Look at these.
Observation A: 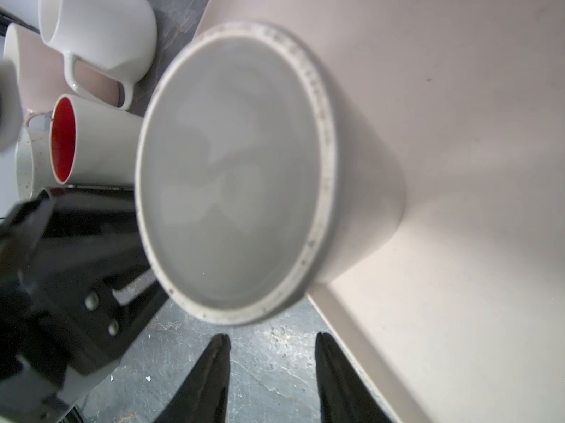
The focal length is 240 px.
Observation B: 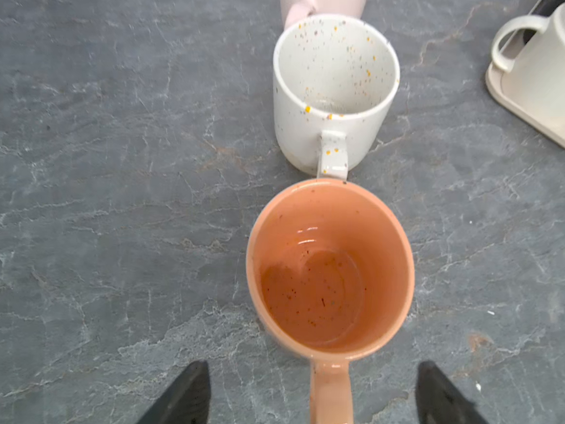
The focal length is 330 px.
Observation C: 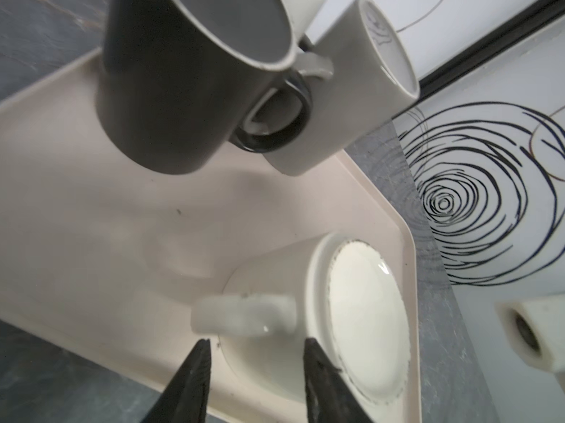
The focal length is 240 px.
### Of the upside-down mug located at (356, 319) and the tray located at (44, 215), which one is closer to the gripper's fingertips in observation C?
The upside-down mug

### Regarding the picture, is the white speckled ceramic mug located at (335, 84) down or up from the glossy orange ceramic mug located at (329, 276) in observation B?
Up

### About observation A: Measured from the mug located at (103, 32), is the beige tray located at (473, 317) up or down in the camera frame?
Down

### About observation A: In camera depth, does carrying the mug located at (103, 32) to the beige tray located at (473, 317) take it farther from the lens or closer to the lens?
Closer

